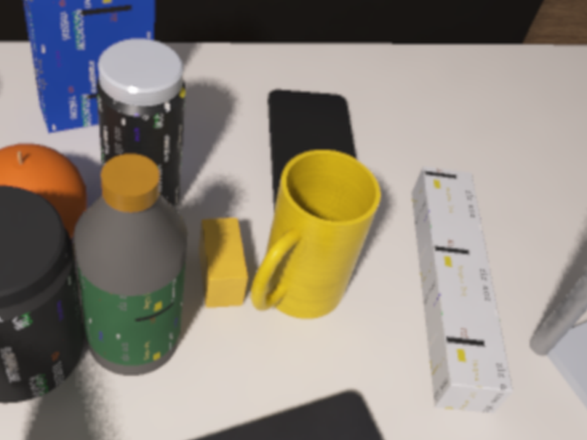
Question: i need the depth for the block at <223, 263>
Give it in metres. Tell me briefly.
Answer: Approximately 0.501 m.

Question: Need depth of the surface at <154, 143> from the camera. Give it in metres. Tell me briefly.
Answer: It's about 0.488 m away.

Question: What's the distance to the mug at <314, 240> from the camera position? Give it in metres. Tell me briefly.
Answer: Close to 0.455 m.

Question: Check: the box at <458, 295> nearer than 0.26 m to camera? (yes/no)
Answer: No

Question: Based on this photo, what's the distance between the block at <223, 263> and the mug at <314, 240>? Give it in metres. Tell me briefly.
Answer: approx 0.080 m

